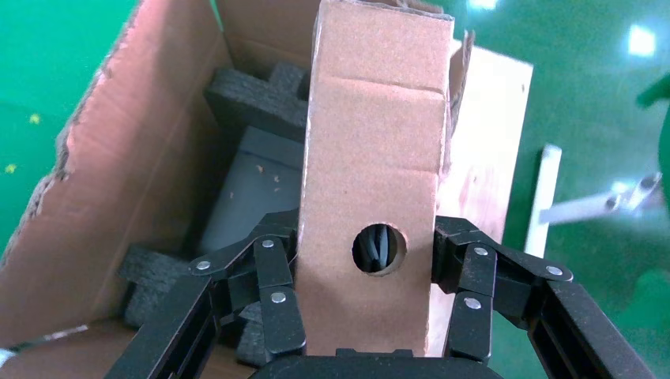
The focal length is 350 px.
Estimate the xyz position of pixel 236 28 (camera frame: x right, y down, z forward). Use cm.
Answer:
(-13.3, -21.7, 45.1)

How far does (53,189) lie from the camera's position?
0.907 ft

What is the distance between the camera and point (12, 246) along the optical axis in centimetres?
26.1

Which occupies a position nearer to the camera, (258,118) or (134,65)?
(134,65)

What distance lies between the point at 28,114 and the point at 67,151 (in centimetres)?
32.9

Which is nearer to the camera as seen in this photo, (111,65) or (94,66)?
(111,65)

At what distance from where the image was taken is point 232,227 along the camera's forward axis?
0.52m

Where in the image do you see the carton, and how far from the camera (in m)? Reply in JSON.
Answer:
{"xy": [134, 159], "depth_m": 0.366}

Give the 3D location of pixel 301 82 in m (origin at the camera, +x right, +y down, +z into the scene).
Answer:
(-0.049, -0.152, 0.471)

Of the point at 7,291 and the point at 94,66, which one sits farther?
the point at 94,66

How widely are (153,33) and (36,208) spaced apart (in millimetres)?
188

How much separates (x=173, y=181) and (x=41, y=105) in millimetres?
245

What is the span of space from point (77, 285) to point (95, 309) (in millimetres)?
58

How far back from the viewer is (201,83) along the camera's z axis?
1.476ft

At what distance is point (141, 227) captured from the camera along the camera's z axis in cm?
42.2

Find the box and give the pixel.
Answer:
(371,159)

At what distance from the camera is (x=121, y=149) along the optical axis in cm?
34.1

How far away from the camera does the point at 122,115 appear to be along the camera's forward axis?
12.86 inches

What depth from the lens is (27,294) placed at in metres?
0.29
